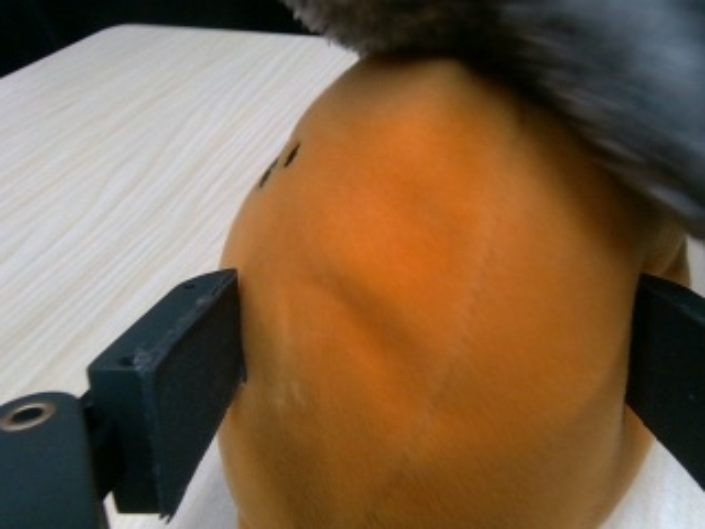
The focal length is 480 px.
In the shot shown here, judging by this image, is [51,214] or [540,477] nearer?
[540,477]

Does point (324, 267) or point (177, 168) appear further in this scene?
point (177, 168)

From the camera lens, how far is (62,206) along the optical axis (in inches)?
11.60

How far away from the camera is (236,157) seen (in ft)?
1.031

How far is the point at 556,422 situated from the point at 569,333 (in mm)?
16

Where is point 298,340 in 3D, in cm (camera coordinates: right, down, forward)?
(-0.8, 1.2, 7.5)

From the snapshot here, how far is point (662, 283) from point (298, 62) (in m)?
0.389

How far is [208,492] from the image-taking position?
0.163 metres

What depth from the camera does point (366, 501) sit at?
0.234ft

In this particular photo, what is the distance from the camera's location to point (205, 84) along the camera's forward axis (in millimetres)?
399

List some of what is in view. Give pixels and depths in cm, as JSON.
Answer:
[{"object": "orange ball", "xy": [430, 331], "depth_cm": 6.6}]

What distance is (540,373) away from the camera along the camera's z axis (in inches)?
2.68

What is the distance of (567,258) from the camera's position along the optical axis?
0.068 m

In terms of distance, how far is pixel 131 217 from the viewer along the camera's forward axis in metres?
0.279

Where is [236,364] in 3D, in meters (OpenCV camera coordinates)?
(-0.021, 0.019, 0.091)

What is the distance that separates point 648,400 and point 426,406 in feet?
0.148

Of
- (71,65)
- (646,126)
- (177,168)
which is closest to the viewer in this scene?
(646,126)
